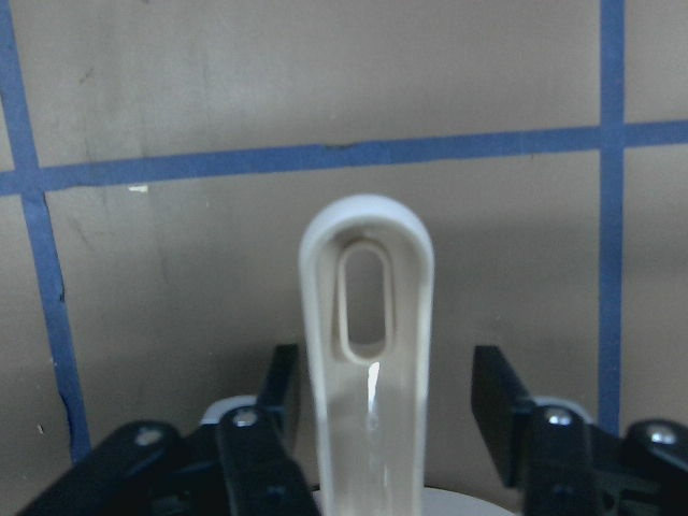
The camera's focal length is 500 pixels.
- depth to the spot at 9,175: 206 millimetres.
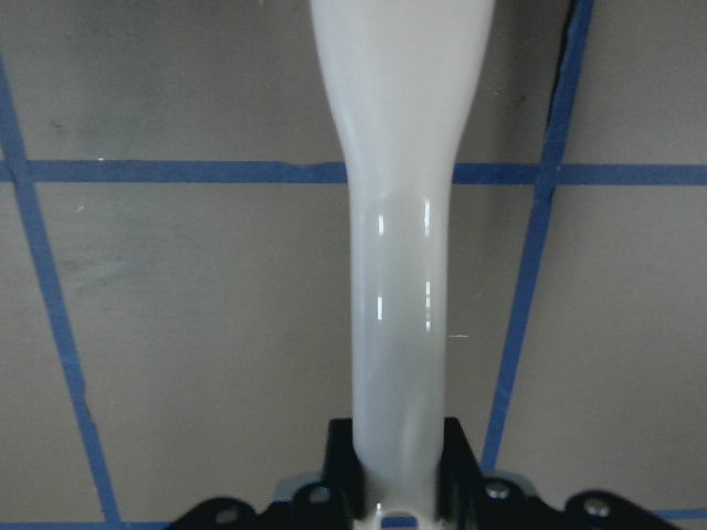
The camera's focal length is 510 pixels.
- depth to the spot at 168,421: 298 millimetres.
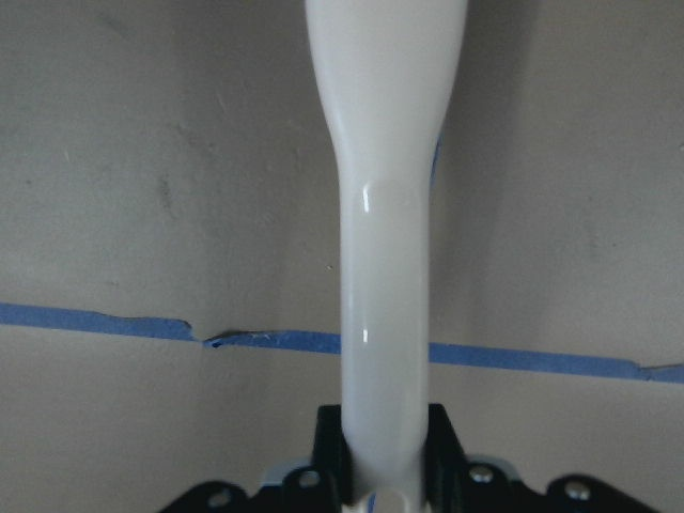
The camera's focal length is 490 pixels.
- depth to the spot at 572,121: 173 millimetres.
